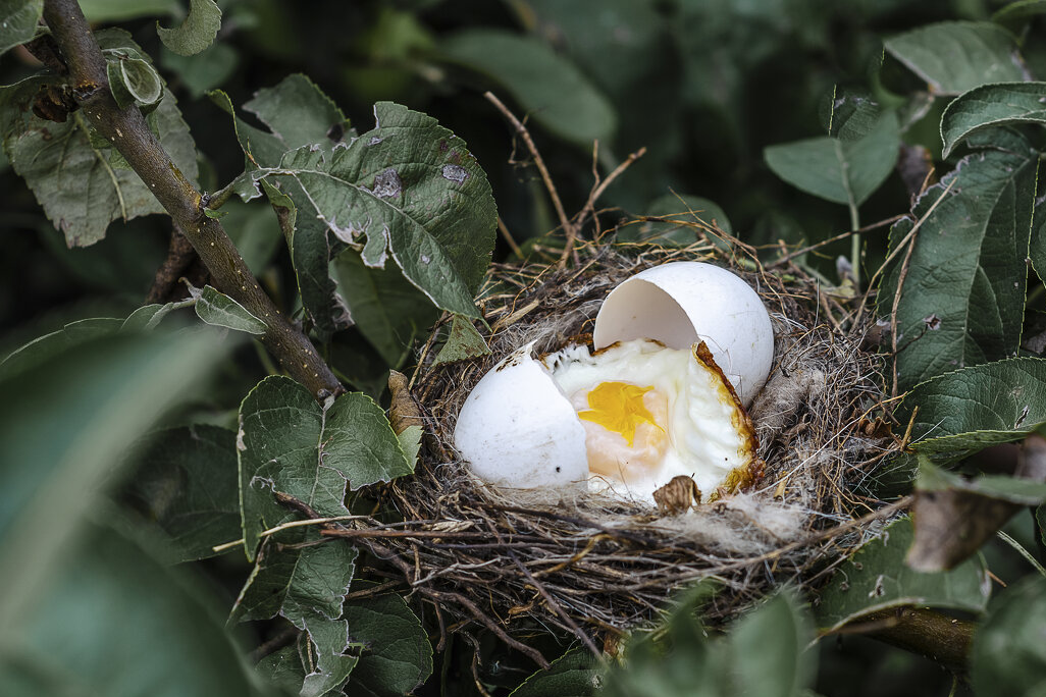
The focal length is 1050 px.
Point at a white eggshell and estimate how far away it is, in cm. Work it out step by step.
Position in the image: (693, 318)
Edge pixels: (612, 291), (772, 344)
Apparent span = √((772 − 612)² + (344 − 291)²) = 169 px
Physical span ≈ 4.5 cm
Distance from the camera = focal length × physical span ÷ apparent span = 1050 × 4.5 ÷ 169 = 28.0 cm
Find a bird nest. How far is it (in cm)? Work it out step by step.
Position in the image: (618, 538)
Edge pixels: (365, 546), (882, 395)
Apparent span = √((882 − 365)² + (546 − 395)²) = 539 px
Physical span ≈ 12.9 cm
Distance from the camera = focal length × physical span ÷ apparent span = 1050 × 12.9 ÷ 539 = 25.1 cm
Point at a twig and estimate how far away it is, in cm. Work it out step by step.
Position in the image: (538, 164)
Edge pixels: (490, 91), (576, 236)
Apparent span = √((576 − 490)² + (236 − 91)²) = 169 px
Physical span ≈ 4.8 cm
Distance from the camera = focal length × physical span ÷ apparent span = 1050 × 4.8 ÷ 169 = 29.8 cm
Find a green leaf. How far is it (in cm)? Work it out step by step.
Position in the image: (964, 267)
Edge pixels: (910, 387), (1003, 152)
Apparent span = √((1003 − 910)² + (387 − 152)²) = 253 px
Physical span ≈ 6.3 cm
Distance from the camera = focal length × physical span ÷ apparent span = 1050 × 6.3 ÷ 253 = 26.1 cm
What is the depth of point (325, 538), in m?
0.22
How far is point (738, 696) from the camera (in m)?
0.15
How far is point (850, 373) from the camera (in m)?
0.28
